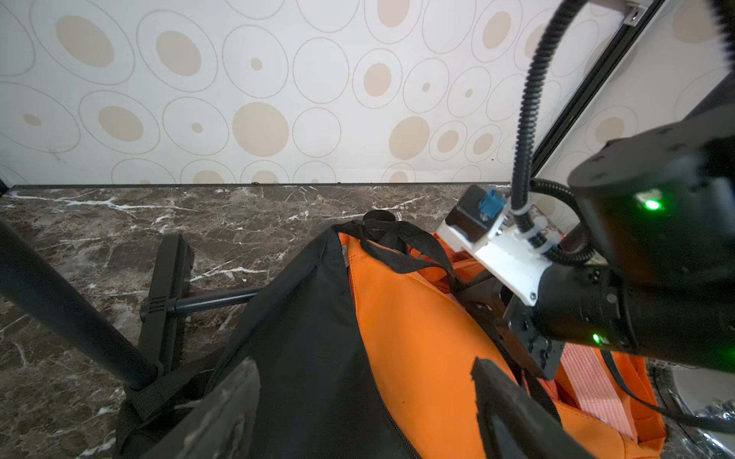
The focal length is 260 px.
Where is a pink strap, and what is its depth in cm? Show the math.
Location: (598, 399)
Edges: (578, 401), (612, 384)
Apparent size = sqrt((612 - 578)**2 + (401 - 384)**2) = 38 px
Real size ~ 4.1 cm
Distance from the camera = focal length * real size / apparent size = 260 * 4.1 / 38 = 28.1 cm
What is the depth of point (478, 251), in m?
0.20
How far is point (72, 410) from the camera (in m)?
0.26
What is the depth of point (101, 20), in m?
0.35
